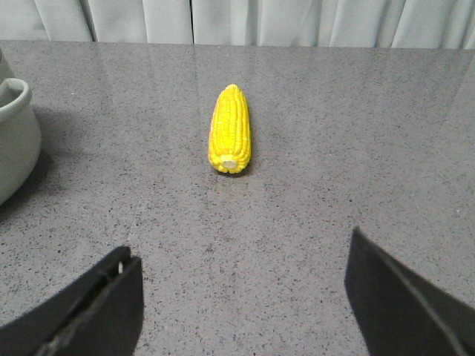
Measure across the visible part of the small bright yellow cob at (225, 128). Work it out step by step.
True size ~ 4.9 cm
Opposite edges: (210, 128), (249, 128)
Apparent size = 249 - 210 = 39 px
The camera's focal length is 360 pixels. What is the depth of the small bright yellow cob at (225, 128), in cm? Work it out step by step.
Depth = focal length * true size / apparent size = 360 * 4.9 / 39 = 45.2 cm
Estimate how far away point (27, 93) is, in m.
0.34
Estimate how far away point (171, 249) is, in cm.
36.2
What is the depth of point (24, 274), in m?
0.34
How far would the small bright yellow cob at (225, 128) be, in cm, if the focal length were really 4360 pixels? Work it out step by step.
Depth = focal length * true size / apparent size = 4360 * 4.9 / 39 = 547.8 cm
